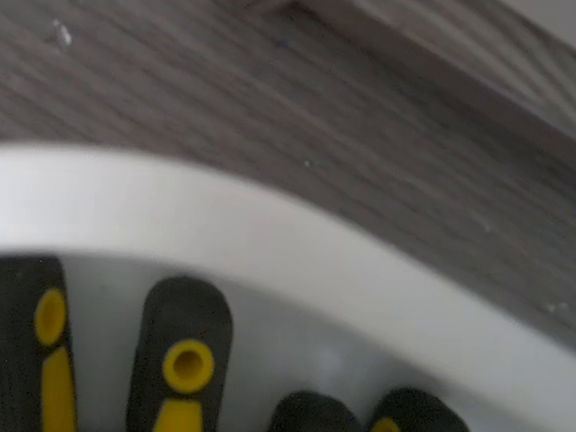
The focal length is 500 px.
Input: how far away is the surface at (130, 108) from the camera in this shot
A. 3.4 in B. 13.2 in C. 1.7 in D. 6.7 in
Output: A
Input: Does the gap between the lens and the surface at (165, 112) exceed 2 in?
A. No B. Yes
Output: B
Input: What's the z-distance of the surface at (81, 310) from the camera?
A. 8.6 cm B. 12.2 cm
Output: A
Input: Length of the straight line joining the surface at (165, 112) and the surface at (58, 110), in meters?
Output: 0.020 m
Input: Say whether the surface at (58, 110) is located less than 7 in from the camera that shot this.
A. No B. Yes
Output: B
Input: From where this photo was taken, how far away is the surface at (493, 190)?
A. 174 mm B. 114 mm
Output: B
